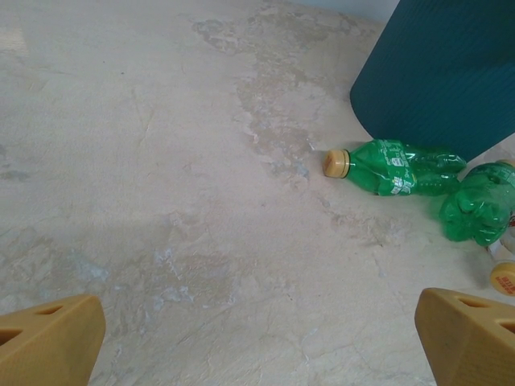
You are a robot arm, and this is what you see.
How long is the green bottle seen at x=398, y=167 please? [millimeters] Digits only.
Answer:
156
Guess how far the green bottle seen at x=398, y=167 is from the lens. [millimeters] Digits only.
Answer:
339
